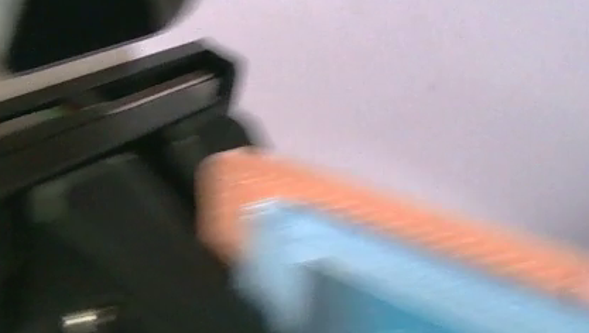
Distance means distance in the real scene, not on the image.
The estimated distance from the spot at pixel (521,160) to the spot at pixel (301,122) is 18 cm.
The estimated depth of the spot at pixel (215,260) from the camera is 11 cm.
The spot at pixel (396,306) is at a depth of 9 cm.
Of the spot at pixel (437,230) and the spot at pixel (521,160), the more remote from the camera is the spot at pixel (521,160).
Between the spot at pixel (582,306) and the spot at pixel (584,35), the one that comes first in depth is the spot at pixel (582,306).
The distance from the camera to the spot at pixel (301,122) is 49 cm.
The Euclidean distance from the spot at pixel (584,35) to the spot at pixel (437,230) measures 45 cm.
